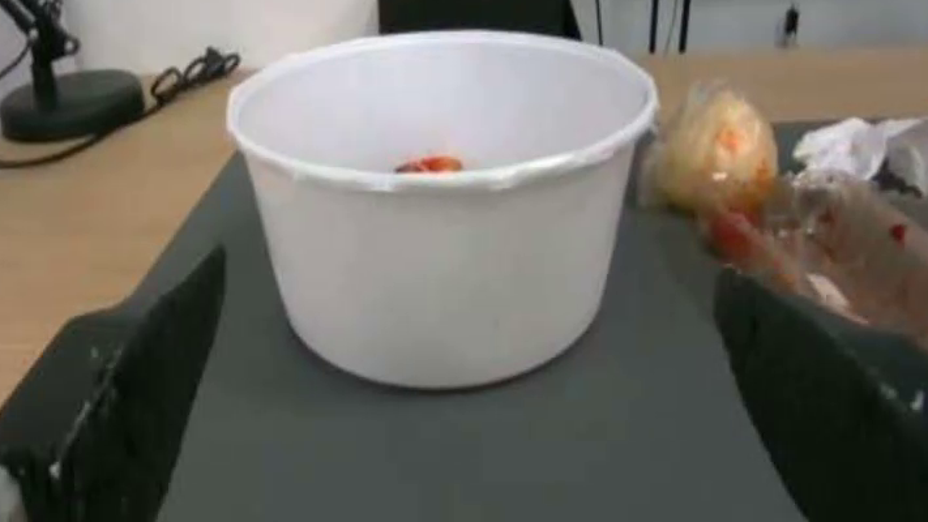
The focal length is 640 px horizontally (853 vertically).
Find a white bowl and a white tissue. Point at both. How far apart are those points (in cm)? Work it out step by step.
White bowl: pixel (420, 279), depth: about 27.0 cm
White tissue: pixel (922, 152), depth: about 43.2 cm
Difference across the image: about 35.1 cm
Depth difference = 43.2 - 27.0 = 16.2 cm
Distance = sqrt(difference across the image^2 + depth difference^2) = sqrt(35.1^2 + 16.2^2) = 38.7 cm
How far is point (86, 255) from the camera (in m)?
0.444
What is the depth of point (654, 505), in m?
0.250
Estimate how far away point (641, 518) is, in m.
0.246
